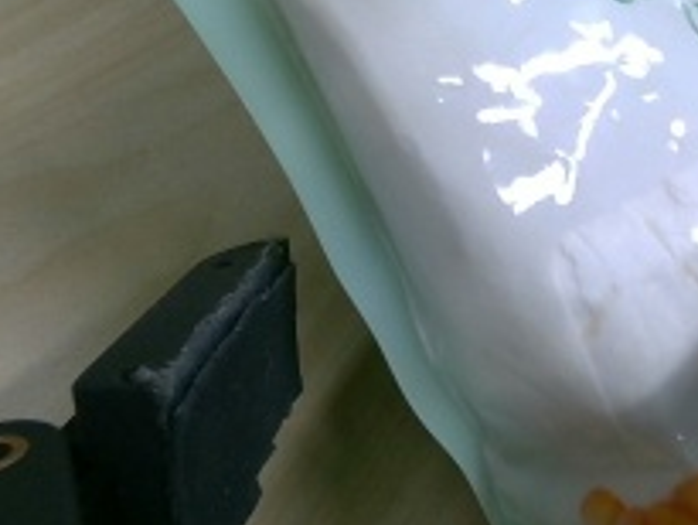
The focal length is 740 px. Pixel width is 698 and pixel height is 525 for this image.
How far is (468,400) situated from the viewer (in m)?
0.08

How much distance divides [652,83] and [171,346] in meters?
0.07

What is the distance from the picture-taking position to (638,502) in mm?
81

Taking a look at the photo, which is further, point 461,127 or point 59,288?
point 59,288

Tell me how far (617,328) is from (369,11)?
45 mm

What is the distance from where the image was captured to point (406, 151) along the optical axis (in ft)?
0.26

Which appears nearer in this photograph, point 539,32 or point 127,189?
point 539,32

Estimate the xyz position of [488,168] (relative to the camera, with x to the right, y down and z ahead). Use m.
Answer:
(0.015, -0.010, 0.076)

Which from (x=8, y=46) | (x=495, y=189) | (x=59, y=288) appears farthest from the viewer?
(x=8, y=46)

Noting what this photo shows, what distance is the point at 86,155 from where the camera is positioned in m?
0.15

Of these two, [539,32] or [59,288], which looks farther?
[59,288]

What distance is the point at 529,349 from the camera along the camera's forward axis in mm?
75

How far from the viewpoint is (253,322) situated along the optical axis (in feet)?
0.27

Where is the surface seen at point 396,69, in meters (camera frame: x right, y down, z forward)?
(0.006, -0.021, 0.082)

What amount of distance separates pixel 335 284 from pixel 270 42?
72 millimetres

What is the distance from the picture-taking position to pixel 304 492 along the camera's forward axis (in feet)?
0.42

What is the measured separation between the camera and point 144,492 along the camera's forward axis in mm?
68

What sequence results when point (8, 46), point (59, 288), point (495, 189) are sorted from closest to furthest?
point (495, 189) < point (59, 288) < point (8, 46)

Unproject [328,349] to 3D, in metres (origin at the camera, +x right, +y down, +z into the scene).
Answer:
(-0.003, 0.016, 0.141)

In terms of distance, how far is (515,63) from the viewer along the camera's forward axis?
86mm

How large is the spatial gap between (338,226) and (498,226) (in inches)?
0.81

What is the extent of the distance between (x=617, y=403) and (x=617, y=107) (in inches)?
1.45

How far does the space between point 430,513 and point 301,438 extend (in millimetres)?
26
